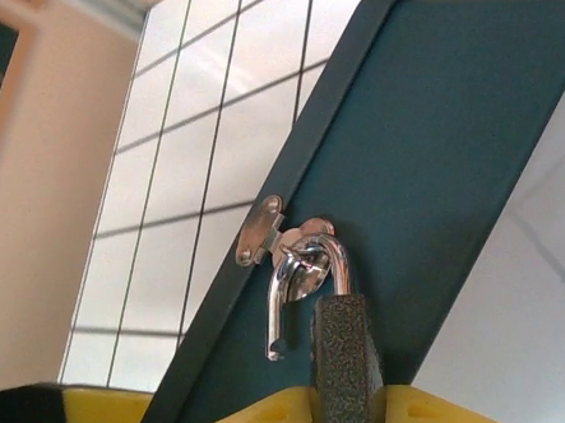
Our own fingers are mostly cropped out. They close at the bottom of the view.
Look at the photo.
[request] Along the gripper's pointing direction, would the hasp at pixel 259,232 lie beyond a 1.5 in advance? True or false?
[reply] true
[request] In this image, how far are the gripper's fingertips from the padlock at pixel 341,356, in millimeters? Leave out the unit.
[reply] 20
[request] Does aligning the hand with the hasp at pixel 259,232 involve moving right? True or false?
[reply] false
